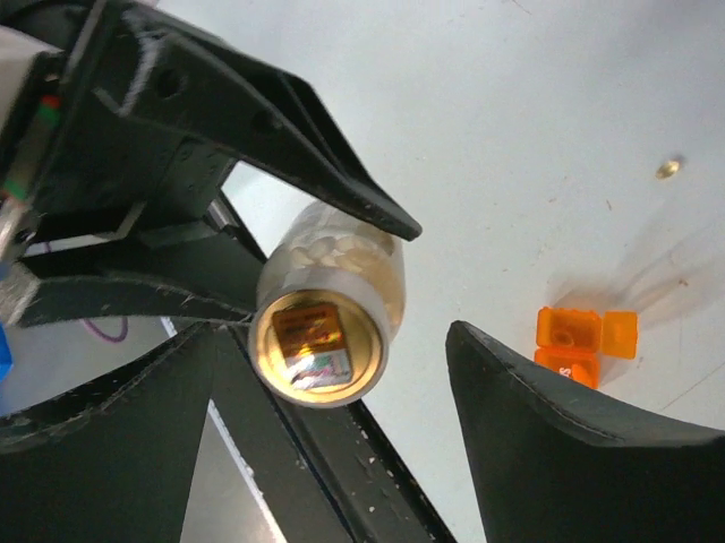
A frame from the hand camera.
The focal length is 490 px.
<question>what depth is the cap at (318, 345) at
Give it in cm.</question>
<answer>13.4 cm</answer>
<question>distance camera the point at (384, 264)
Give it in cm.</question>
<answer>16.3 cm</answer>
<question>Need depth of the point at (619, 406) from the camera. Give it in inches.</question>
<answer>3.3 in</answer>
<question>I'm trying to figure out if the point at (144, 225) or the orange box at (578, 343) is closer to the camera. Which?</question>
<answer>The point at (144, 225)</answer>
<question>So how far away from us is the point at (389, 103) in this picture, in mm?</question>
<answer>439 mm</answer>
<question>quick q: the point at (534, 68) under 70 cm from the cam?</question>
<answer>Yes</answer>
